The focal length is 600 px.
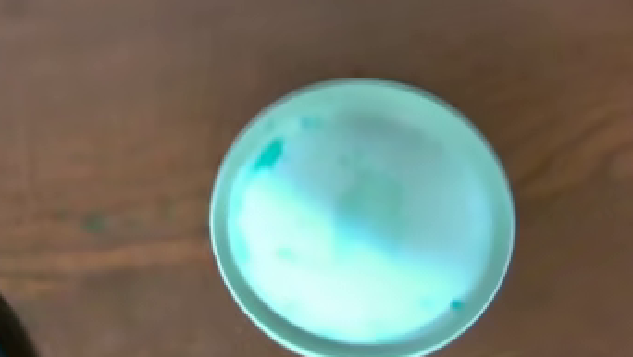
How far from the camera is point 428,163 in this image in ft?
1.33

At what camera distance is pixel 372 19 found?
0.47 metres

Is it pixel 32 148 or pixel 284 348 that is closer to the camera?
pixel 284 348

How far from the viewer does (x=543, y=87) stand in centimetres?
44.1

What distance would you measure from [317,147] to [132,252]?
14.3 cm

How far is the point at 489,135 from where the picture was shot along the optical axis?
42.6 centimetres

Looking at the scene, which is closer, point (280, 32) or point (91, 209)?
point (91, 209)

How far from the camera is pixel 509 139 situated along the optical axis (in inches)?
16.70

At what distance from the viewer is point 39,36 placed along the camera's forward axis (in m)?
0.47

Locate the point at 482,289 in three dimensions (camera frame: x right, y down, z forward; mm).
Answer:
(99, 67, 365)

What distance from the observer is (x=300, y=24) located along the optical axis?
1.537ft

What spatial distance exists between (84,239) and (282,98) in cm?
17.1

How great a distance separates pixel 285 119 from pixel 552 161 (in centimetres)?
18.3

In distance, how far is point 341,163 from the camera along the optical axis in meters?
0.41

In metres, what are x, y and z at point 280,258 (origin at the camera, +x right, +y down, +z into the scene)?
(-0.023, 0.051, 0.381)

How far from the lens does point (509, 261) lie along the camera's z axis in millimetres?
389

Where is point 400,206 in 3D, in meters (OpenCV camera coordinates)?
(0.054, 0.018, 0.396)

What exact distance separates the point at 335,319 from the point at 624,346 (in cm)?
17.4

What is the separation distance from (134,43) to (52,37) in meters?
0.07

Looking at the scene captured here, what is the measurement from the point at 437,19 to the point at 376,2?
4.9 cm

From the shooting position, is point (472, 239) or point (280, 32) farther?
point (280, 32)
